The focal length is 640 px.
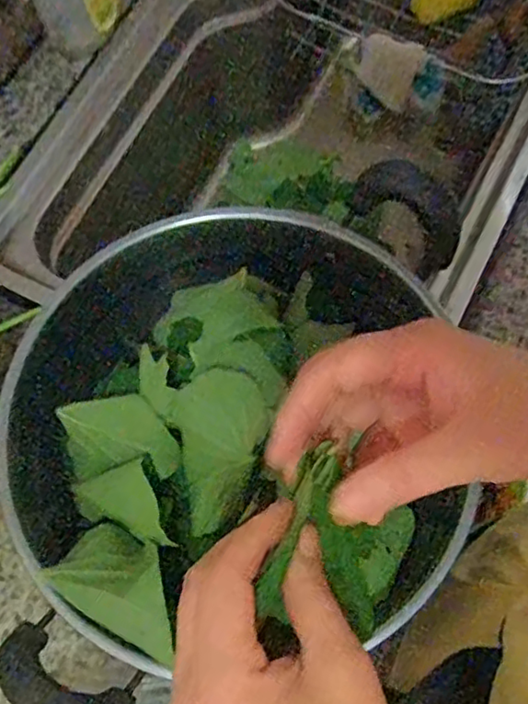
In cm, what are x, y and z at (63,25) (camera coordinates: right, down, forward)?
(-20.4, -32.5, 72.9)

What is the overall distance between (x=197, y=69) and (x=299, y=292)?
557mm

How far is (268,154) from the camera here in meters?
1.023

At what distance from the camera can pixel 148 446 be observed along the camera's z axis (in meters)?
0.442

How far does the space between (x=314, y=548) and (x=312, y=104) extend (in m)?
0.810

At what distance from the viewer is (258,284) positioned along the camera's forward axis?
0.509 meters

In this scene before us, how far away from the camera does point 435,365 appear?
9.51 inches

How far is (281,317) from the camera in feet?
1.660

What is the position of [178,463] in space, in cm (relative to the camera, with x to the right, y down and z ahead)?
(-5.9, 8.3, 44.3)

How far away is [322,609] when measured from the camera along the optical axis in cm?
22.3

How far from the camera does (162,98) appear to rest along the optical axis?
97.6cm

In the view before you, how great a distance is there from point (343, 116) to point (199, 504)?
26.08 inches

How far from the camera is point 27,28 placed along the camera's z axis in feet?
2.413

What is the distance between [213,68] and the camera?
935mm

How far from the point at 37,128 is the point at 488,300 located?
0.513 metres

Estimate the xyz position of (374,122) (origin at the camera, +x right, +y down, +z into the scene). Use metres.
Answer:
(0.152, -0.295, 0.918)
